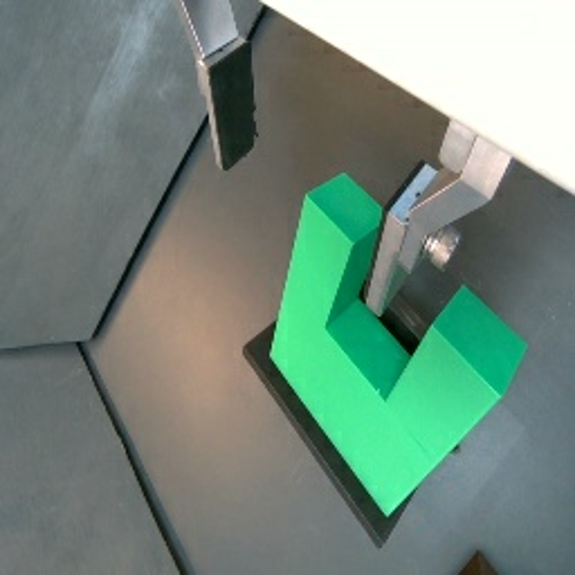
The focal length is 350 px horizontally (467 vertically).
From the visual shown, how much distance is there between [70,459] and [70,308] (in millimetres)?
104

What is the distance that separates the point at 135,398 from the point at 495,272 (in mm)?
299

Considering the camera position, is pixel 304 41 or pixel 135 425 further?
pixel 135 425

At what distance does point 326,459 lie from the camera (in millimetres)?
205

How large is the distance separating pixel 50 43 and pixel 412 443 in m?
0.337

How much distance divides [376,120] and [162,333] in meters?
0.223

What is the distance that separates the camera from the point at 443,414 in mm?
144

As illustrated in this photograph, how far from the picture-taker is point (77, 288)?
33.1cm

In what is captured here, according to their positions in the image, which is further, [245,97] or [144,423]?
[144,423]

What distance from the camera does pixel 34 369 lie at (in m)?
0.338

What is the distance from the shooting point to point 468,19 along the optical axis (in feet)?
0.188

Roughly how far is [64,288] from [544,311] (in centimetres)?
37.9

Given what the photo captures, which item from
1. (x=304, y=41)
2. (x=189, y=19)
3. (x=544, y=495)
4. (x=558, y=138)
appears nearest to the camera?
(x=558, y=138)

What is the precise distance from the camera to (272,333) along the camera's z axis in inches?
9.65

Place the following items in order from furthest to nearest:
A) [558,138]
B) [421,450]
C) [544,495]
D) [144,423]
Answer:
[144,423], [544,495], [421,450], [558,138]

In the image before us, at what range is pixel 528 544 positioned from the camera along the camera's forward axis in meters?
0.190

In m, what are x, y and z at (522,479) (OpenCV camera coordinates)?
(0.135, 0.081, 0.194)

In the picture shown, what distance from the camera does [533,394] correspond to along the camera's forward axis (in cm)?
19.5

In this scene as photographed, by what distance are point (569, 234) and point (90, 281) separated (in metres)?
0.369

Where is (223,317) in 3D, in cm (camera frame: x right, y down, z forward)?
(-4.8, 1.9, 29.0)

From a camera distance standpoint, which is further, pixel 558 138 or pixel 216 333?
pixel 216 333

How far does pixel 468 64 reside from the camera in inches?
2.35

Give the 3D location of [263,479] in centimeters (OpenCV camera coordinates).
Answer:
(-1.3, 10.8, 26.1)
